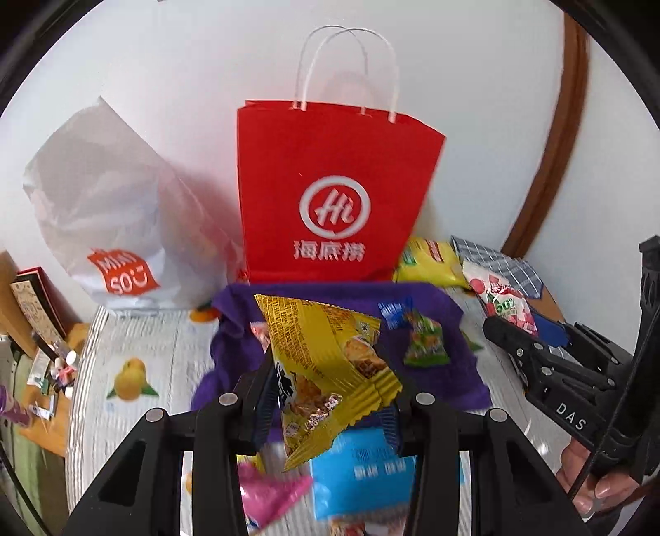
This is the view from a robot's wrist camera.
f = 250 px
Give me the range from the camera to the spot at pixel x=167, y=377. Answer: 0.263 m.
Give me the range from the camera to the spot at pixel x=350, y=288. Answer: 0.374 m.
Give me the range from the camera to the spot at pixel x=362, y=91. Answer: 0.291 m.
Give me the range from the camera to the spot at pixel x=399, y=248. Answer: 0.346 m.
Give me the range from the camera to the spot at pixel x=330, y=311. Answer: 0.107 m.
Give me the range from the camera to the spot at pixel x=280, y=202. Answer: 0.275 m.
